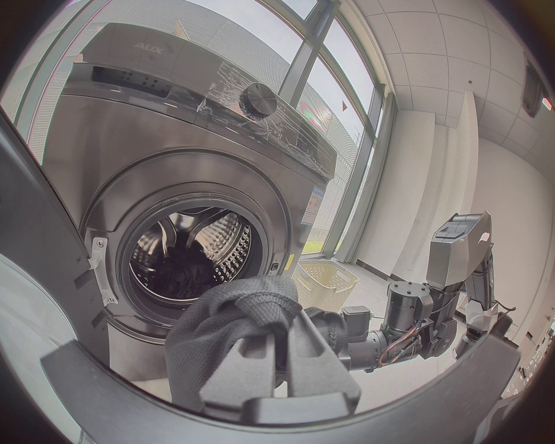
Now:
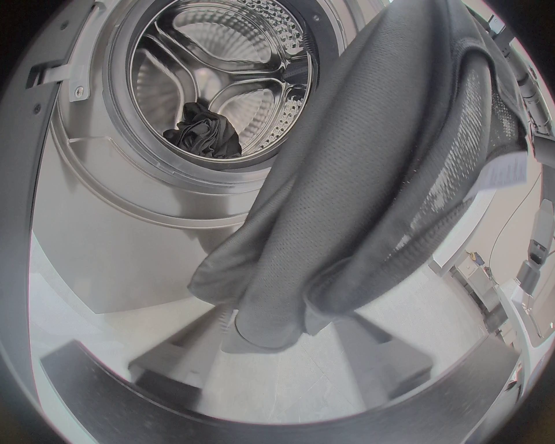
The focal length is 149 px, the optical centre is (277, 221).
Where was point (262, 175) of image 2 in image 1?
hidden
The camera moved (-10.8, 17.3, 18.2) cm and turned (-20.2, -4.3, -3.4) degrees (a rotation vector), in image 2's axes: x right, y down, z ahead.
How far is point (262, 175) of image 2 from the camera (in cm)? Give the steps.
Match in image 1: hidden, so can't triangulate
Depth ≈ 23.0 cm
